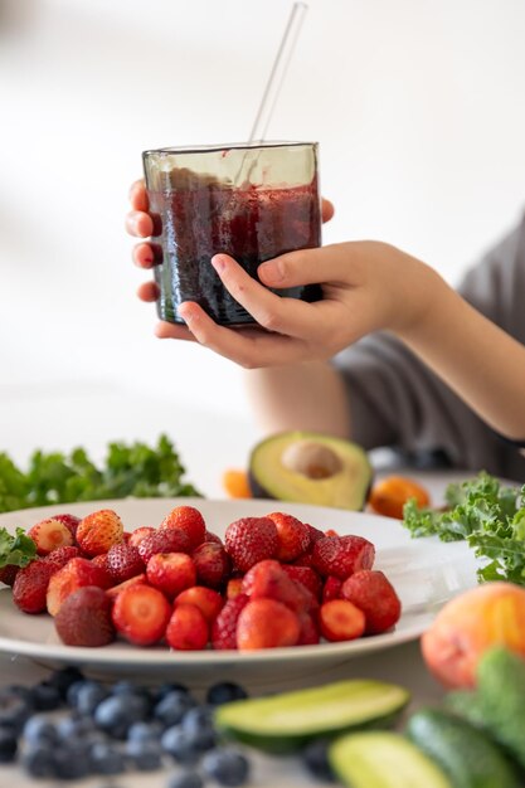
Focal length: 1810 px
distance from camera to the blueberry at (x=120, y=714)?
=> approximately 700mm
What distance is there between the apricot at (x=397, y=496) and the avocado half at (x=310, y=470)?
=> approximately 56mm
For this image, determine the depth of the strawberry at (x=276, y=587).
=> approximately 747mm
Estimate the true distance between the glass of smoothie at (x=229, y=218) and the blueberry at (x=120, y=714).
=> approximately 264mm
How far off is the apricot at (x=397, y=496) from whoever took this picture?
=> approximately 1114mm
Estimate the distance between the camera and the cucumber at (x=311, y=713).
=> approximately 680mm
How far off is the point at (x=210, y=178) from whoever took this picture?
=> approximately 856mm
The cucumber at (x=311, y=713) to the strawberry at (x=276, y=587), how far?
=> approximately 79mm
